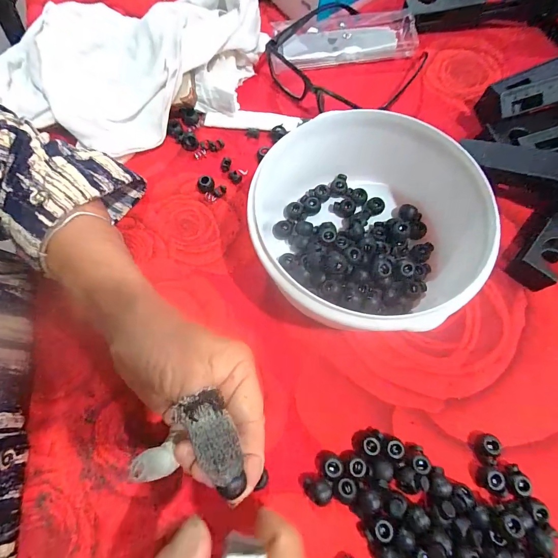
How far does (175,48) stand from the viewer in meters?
0.299

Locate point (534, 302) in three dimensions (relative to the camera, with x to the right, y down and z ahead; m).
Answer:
(0.216, 0.020, 0.280)

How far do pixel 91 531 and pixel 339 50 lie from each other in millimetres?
477

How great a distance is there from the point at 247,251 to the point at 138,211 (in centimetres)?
10.6

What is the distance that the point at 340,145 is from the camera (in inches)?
10.80

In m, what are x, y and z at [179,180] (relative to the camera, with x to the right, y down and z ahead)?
(-0.094, -0.094, 0.315)

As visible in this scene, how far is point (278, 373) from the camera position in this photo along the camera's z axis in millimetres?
259

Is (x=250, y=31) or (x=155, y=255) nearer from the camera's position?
(x=155, y=255)

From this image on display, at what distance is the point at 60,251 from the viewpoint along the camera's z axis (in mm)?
230

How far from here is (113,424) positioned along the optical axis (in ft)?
0.790

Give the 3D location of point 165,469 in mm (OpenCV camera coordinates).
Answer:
(-63, 106, 185)

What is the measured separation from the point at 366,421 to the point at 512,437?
10.5cm

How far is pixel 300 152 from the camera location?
26.3 centimetres

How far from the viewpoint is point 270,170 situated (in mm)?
262

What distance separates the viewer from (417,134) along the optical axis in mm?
249

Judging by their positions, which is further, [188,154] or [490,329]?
[188,154]

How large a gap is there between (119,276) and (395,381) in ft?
0.704

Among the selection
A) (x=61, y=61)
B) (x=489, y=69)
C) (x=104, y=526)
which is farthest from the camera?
(x=489, y=69)

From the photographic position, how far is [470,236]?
0.249 metres

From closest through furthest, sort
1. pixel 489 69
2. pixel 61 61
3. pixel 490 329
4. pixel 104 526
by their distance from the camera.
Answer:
pixel 104 526 < pixel 490 329 < pixel 61 61 < pixel 489 69

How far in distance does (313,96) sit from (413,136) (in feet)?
0.397

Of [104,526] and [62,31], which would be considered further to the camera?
[62,31]

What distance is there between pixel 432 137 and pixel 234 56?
0.746ft
